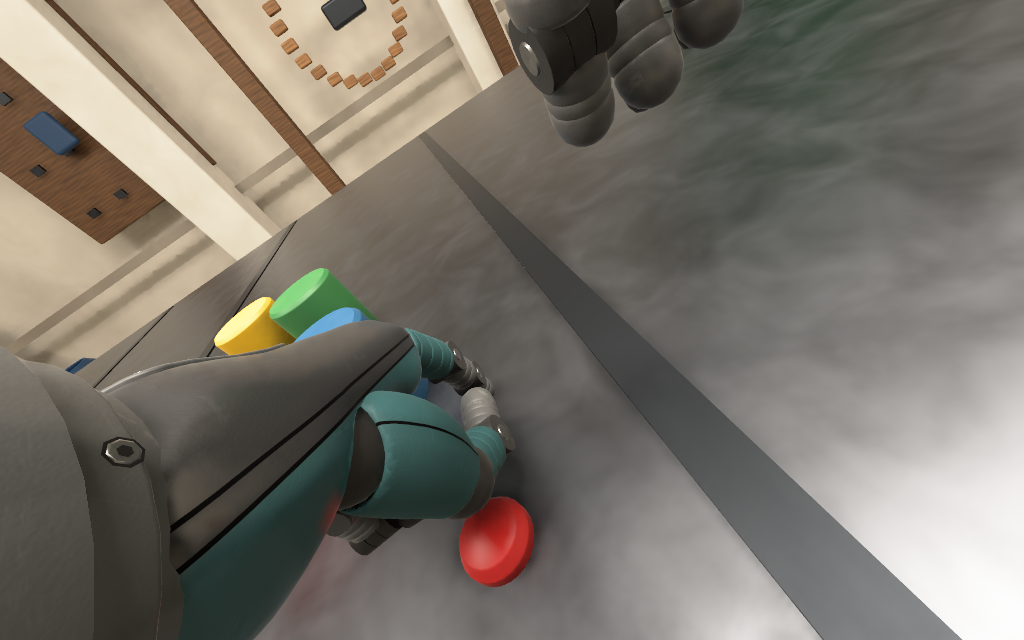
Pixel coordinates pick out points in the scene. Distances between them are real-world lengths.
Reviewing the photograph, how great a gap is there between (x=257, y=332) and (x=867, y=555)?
15.52 inches

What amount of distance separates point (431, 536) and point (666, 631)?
102 millimetres

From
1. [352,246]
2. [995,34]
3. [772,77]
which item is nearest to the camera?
[995,34]

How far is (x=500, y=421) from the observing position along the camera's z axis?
15.9 centimetres

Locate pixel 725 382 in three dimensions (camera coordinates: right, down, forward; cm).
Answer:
(8.7, 2.6, 15.5)

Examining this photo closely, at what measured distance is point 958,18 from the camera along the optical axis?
24.9 cm

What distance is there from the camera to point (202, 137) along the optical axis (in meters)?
2.95

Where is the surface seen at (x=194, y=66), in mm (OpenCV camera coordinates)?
(-2292, -1830, 2742)

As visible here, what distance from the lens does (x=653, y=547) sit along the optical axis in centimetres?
12.8

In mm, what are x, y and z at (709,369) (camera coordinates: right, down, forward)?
(85, 21, 163)

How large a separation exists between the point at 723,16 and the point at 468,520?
0.574ft

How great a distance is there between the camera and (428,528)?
0.18m

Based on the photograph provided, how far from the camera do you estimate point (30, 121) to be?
242.3 centimetres

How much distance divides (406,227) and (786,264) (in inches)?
18.34

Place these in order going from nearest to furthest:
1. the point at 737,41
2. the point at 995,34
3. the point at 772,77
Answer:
the point at 995,34
the point at 772,77
the point at 737,41

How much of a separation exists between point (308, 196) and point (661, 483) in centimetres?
388.6

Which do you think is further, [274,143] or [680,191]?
[274,143]

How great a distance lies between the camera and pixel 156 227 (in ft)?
10.35

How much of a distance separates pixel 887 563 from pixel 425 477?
0.403 ft

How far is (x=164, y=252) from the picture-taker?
3.26 metres

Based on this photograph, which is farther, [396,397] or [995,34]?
[995,34]

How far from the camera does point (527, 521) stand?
0.493ft

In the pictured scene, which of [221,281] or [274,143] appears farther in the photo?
[274,143]
